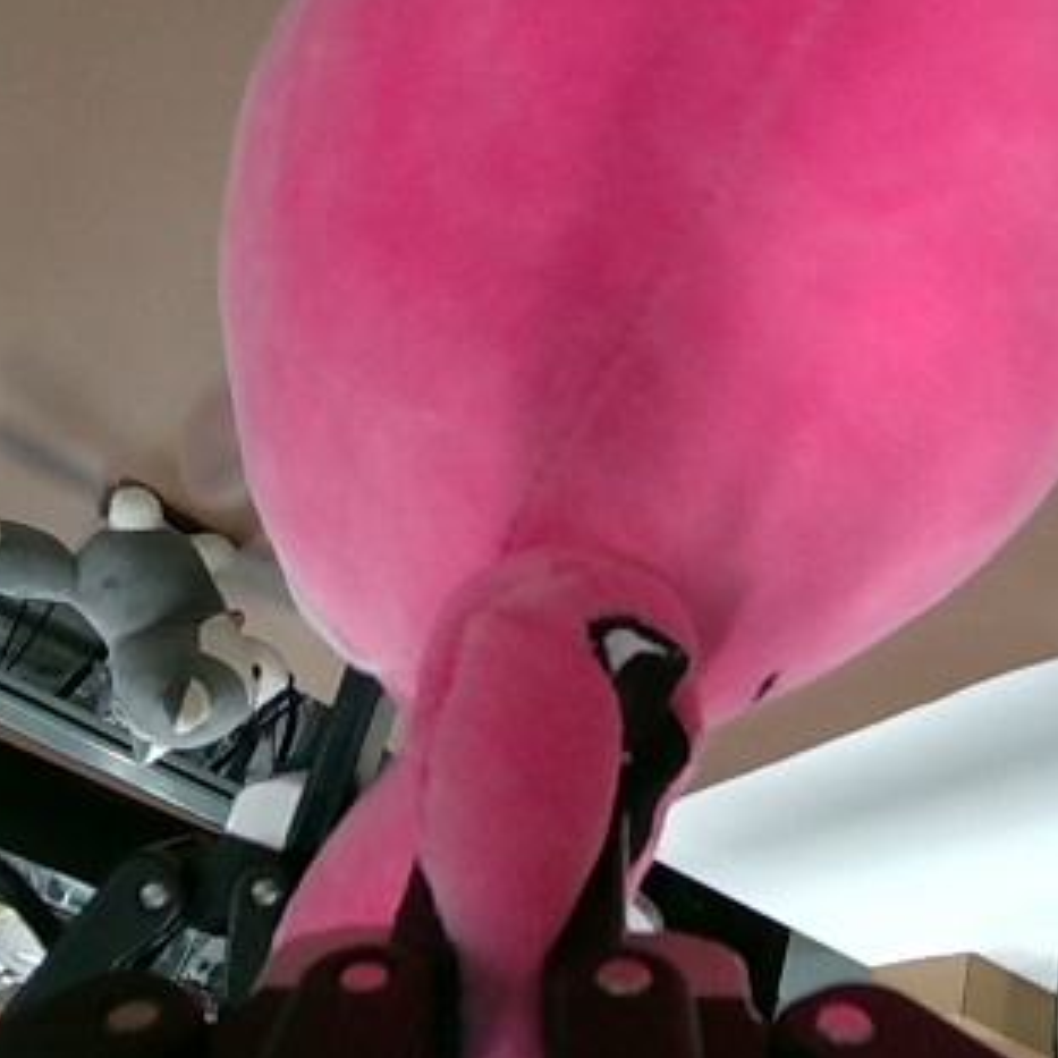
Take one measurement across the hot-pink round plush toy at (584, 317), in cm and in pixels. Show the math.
Actual span ≈ 12.4 cm
Edges: (260, 72), (946, 591)
Span in the image = √((946 - 260)² + (591 - 72)²) = 860 px
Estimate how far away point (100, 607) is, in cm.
95.3
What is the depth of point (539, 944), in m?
0.125
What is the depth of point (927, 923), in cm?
128.7
